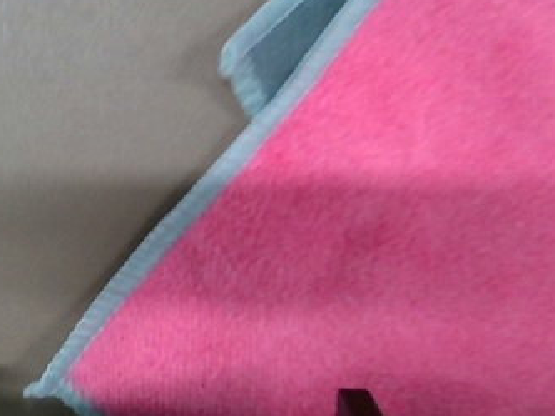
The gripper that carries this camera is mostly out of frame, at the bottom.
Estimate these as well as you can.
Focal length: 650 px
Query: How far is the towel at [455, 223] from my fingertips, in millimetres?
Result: 89
